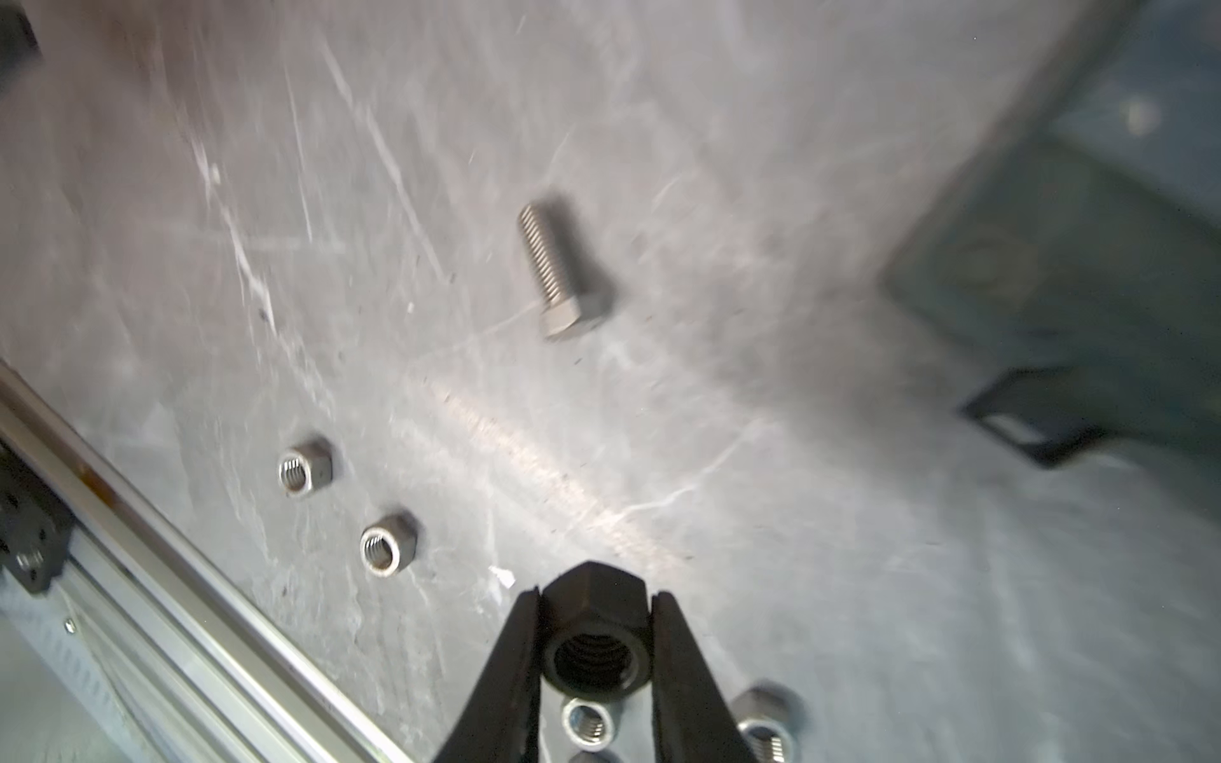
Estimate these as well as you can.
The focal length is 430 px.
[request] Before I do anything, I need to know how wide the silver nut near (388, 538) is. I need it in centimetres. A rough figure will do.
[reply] 3cm
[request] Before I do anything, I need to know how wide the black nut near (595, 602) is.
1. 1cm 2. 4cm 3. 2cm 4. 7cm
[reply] 3
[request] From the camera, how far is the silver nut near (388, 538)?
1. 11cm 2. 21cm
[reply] 2
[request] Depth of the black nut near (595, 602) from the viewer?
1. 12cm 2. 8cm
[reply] 2
